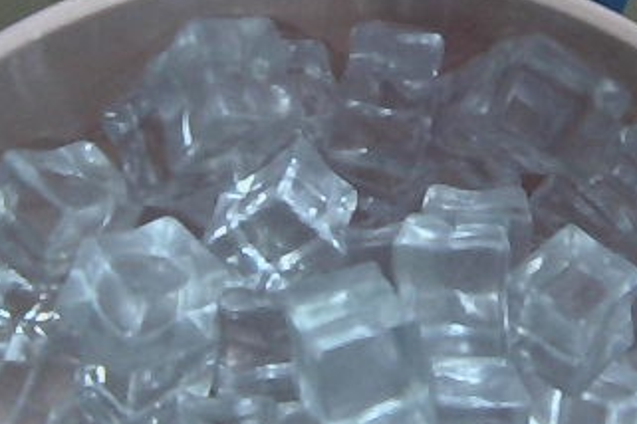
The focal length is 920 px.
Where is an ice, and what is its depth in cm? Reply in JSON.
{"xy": [46, 201], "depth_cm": 18.2}
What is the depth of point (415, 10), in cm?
17.8
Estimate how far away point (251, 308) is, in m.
0.196
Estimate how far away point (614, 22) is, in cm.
14.3
